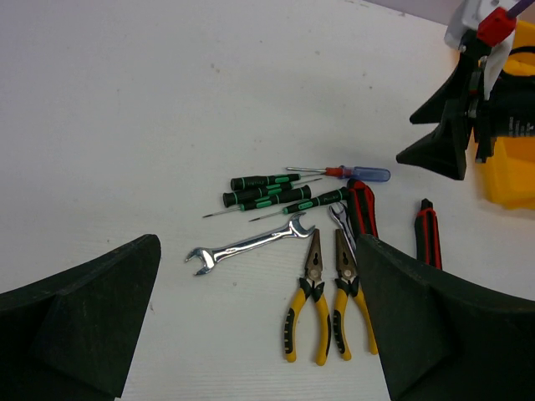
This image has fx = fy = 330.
<question>Along the gripper's pointing direction, would the wrench located at x=211, y=256 lie beyond a 52 millimetres advance? Answer yes or no.</question>
<answer>Yes.</answer>
<question>In the approach direction, what's the distance between the fingertips and the pliers located at x=311, y=284?</question>
<answer>98 millimetres.</answer>
<question>Check whether the blue-and-red screwdriver sits less than 200 millimetres away from the jaw tips. Answer yes or no.</question>
<answer>No.</answer>
<question>to reach the wrench located at x=211, y=256 do the jaws go right? Answer yes or no.</question>
<answer>No.</answer>
